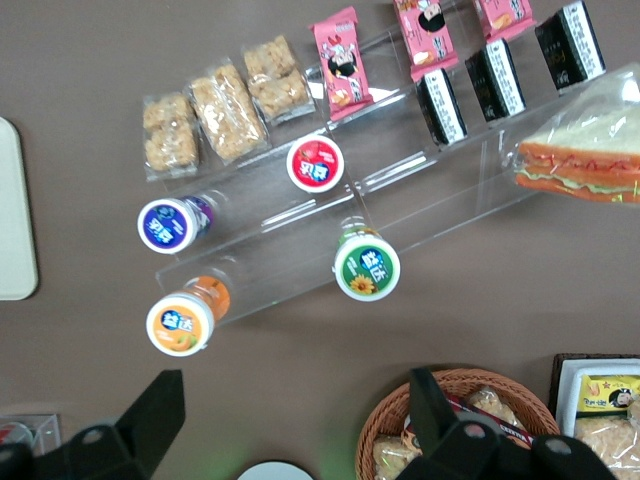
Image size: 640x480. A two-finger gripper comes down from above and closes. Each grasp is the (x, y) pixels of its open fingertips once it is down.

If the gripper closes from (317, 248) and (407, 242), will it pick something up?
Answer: Yes

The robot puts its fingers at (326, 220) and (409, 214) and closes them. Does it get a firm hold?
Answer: No

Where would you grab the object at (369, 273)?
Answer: [[325, 276], [403, 246]]

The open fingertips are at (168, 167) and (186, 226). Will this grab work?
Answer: No

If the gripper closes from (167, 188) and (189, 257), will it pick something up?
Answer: Yes

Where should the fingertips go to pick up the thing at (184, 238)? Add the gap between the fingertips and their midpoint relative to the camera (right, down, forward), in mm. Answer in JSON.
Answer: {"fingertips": [[165, 189], [188, 256]], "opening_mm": 75, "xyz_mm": [-157, -18, 410]}

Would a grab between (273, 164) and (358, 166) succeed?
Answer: Yes

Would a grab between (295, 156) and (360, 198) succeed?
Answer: No

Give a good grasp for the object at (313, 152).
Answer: [[293, 192], [340, 137]]

